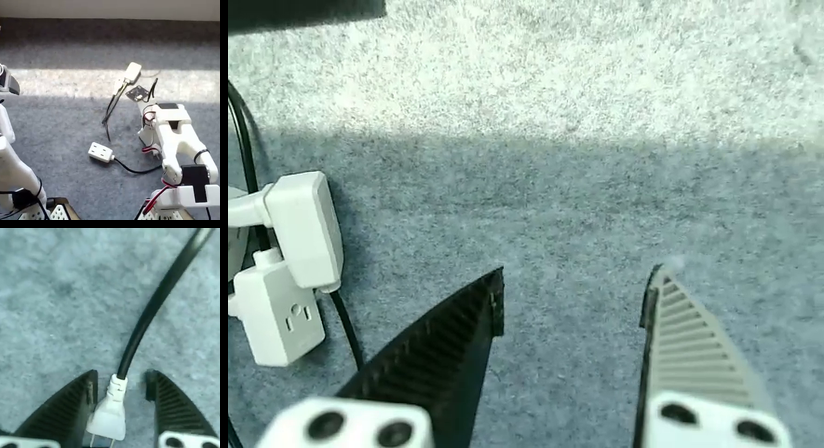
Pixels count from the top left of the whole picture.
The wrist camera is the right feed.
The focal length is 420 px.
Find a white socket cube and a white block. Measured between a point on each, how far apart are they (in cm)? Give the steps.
White socket cube: pixel (280, 317), depth ~ 19.7 cm
White block: pixel (306, 230), depth ~ 17.8 cm
Offset across the image ~ 4.7 cm
Depth offset = 19.7 - 17.8 = 1.9 cm
Straight-line distance = sqrt(offset across the image**2 + depth offset**2) = sqrt(4.7**2 + 1.9**2) = 5.1 cm
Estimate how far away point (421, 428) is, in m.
0.07
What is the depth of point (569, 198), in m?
0.20
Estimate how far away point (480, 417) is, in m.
0.23
